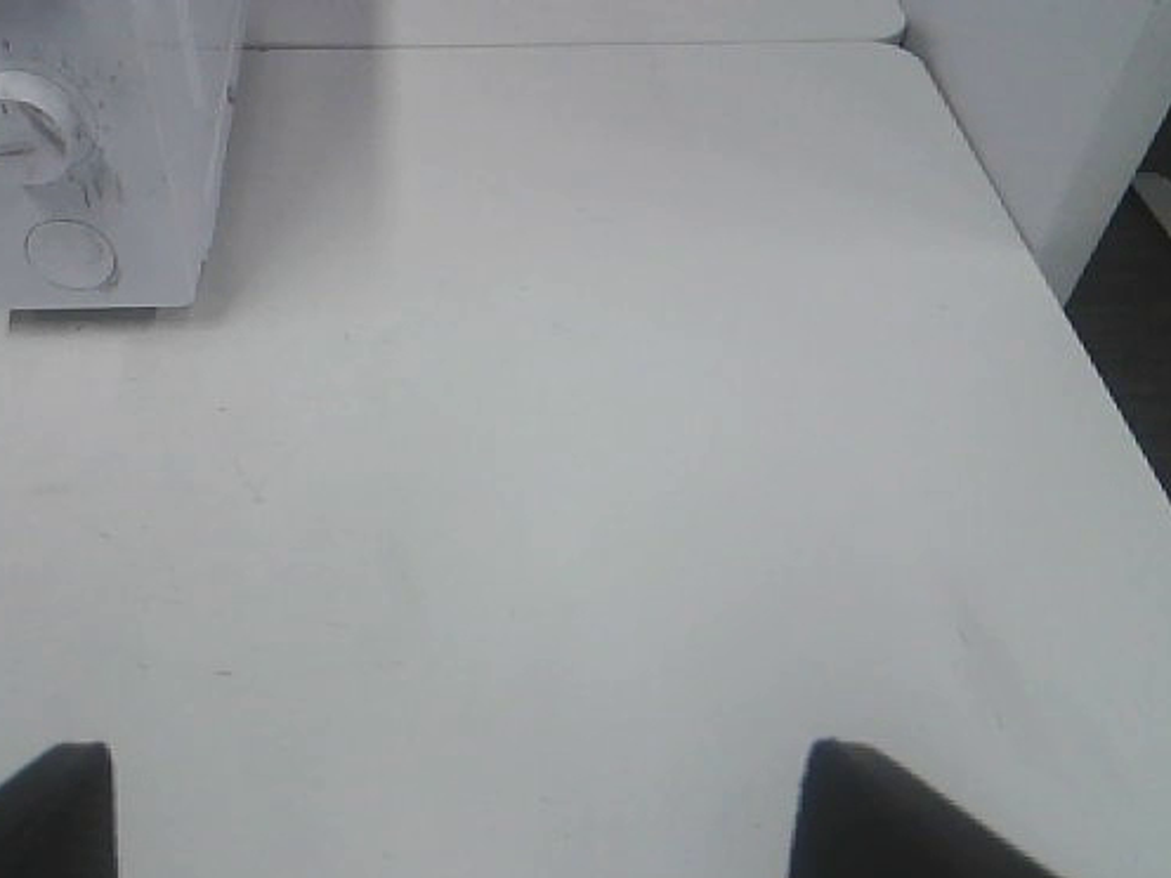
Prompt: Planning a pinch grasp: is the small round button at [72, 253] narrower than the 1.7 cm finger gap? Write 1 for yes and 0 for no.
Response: 0

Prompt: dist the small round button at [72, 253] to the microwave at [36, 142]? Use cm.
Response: 7

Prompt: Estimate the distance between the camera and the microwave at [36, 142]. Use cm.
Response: 43

